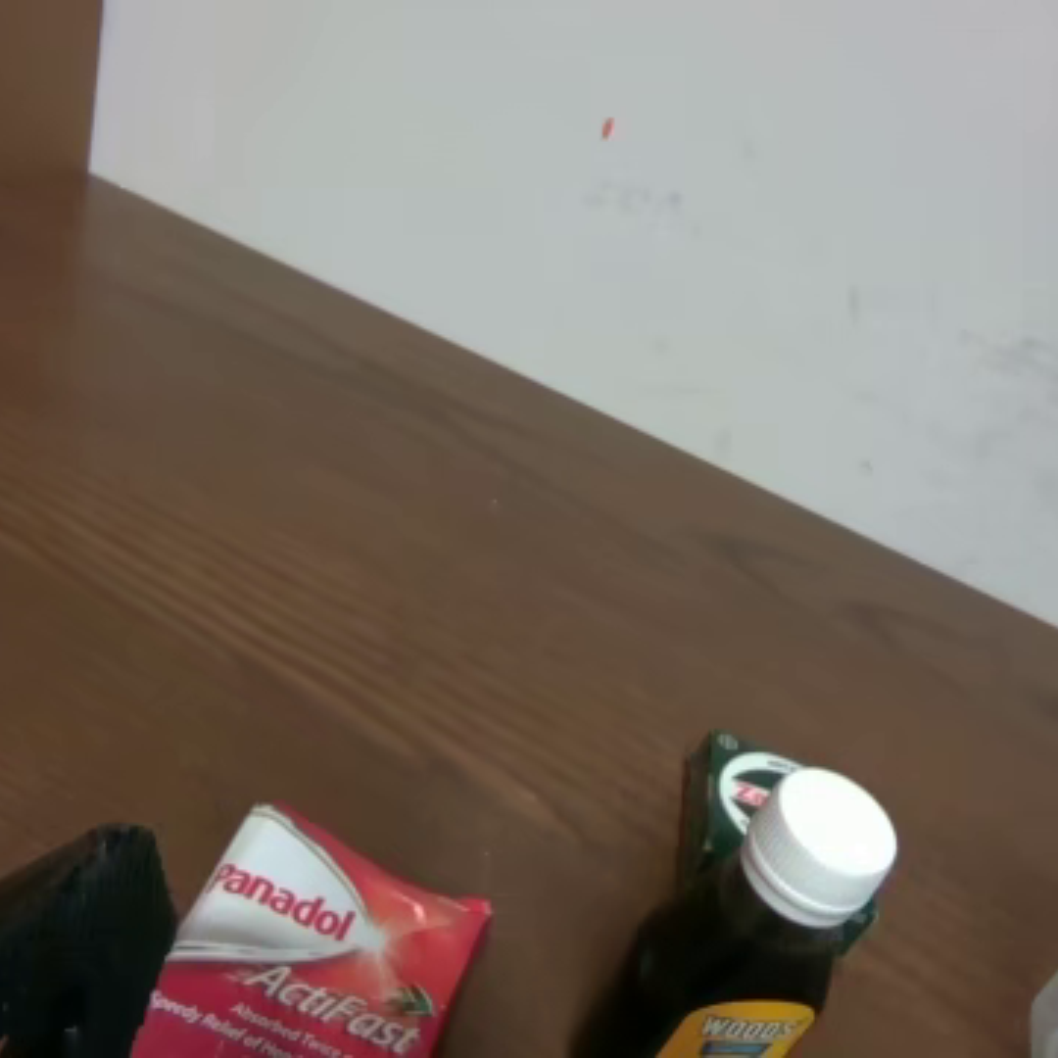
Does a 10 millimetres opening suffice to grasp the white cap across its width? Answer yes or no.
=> no
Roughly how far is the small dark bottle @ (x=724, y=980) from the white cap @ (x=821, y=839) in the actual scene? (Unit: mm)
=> 42 millimetres
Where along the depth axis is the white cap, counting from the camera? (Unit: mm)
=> 204 millimetres
